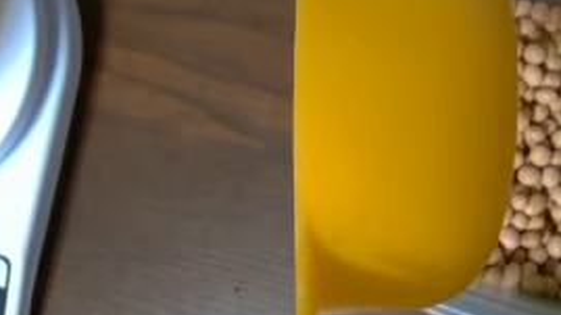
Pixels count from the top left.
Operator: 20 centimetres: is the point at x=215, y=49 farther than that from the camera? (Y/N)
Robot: Y
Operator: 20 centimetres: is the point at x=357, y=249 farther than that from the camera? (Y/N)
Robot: N
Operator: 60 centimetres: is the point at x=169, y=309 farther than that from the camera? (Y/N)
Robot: N
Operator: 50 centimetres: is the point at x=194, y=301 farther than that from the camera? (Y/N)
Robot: N
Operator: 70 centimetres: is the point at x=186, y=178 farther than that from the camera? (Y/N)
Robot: N
